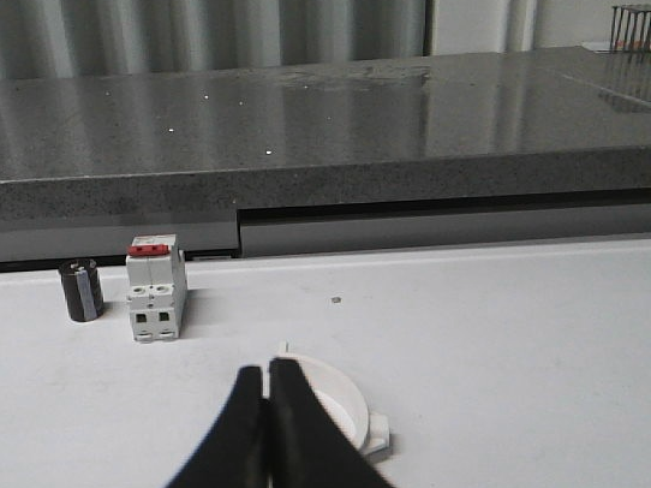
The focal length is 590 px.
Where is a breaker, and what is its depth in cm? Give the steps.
Position in the image: (155, 260)
Endpoints: (153, 236), (160, 339)
Apparent span = √((160 − 153)² + (339 − 236)²) = 103 px
True span ≈ 8.1 cm
Distance from the camera = focal length × true span ÷ apparent span = 590 × 8.1 ÷ 103 = 46.4 cm
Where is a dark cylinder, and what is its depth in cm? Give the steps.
Position in the image: (78, 273)
Endpoints: (75, 259), (88, 320)
Apparent span = √((88 − 75)² + (320 − 259)²) = 62 px
True span ≈ 5.1 cm
Distance from the camera = focal length × true span ÷ apparent span = 590 × 5.1 ÷ 62 = 48.5 cm
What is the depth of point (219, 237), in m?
0.57
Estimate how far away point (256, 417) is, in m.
0.09
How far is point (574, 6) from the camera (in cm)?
105.9
